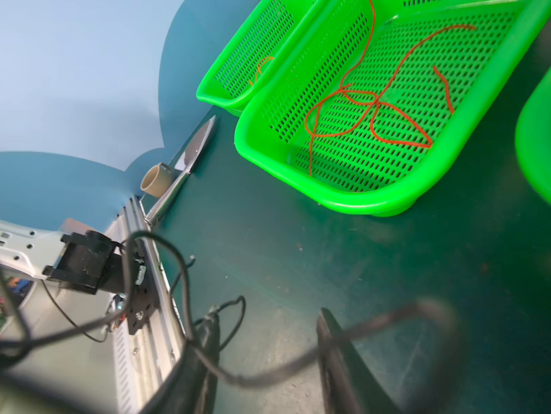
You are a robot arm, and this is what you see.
the mat at (396, 251) depth from viewpoint	0.249 m
the spot at (60, 220) distance from lens	0.617 m
the spot at (370, 41) camera range	0.404 m
camera depth of the spot at (419, 94)	0.307 m
the spot at (122, 211)/the spot at (517, 369) closer to camera	the spot at (517, 369)
the spot at (353, 252) camera depth	0.271 m
the spot at (436, 330) distance from viewpoint	0.207 m
point-to-point distance the mat at (396, 251)–the spot at (370, 41)	0.353 m
